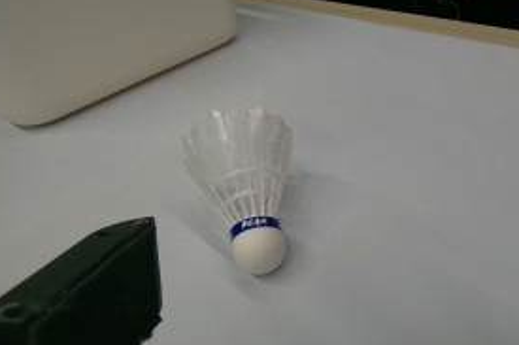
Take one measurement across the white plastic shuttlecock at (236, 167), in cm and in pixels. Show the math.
Physical size ≈ 7.7 cm
Opposite edges: (236, 112), (236, 262)
Apparent size = 262 - 112 = 150 px
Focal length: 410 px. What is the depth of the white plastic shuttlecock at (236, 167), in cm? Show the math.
Depth = focal length · physical size / apparent size = 410 · 7.7 / 150 = 21.0 cm
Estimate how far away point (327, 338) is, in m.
0.175
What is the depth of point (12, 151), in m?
0.323
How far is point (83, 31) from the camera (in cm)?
32.5
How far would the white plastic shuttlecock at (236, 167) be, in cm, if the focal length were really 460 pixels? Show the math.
Depth = focal length · physical size / apparent size = 460 · 7.7 / 150 = 23.6 cm
